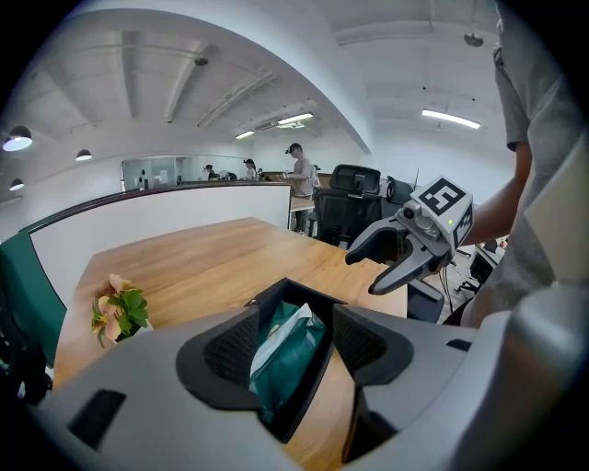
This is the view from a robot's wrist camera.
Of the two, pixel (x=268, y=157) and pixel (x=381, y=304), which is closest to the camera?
Pixel (x=381, y=304)

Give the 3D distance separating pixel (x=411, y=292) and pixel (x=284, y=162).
Around 567.6 cm

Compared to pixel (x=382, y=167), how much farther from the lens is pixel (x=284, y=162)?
Around 177.1 cm

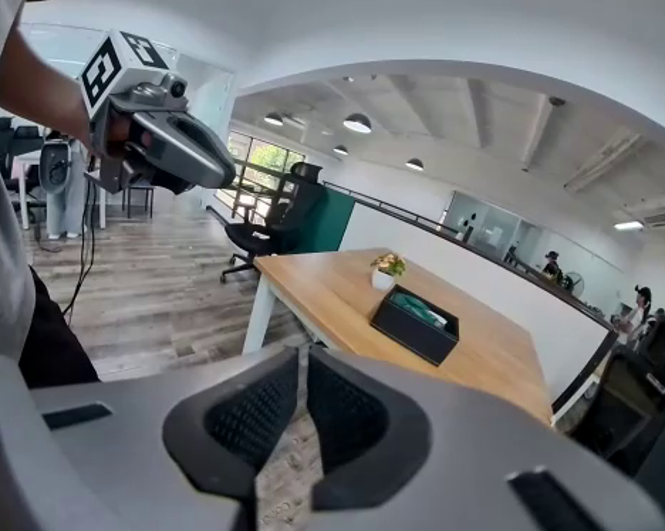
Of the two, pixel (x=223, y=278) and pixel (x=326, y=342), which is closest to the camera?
Pixel (x=326, y=342)

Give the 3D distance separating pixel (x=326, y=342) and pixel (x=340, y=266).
Around 40.3 cm

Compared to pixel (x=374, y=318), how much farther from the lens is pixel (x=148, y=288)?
Around 71.9 cm

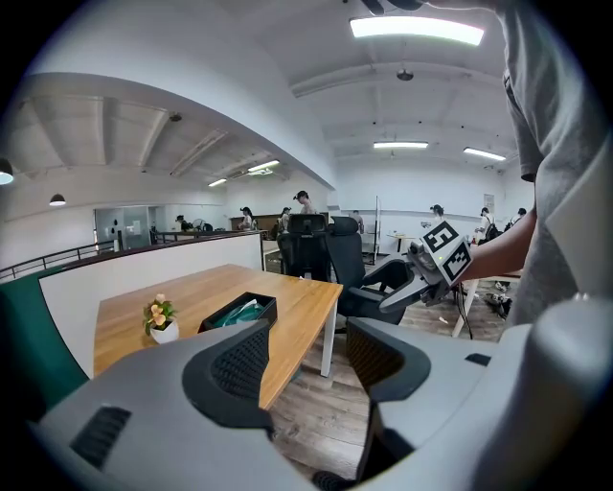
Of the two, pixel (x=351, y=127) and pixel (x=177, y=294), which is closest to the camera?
Pixel (x=177, y=294)

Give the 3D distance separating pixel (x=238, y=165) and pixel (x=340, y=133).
Around 386.5 cm

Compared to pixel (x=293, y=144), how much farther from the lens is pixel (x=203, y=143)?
Around 107.5 cm

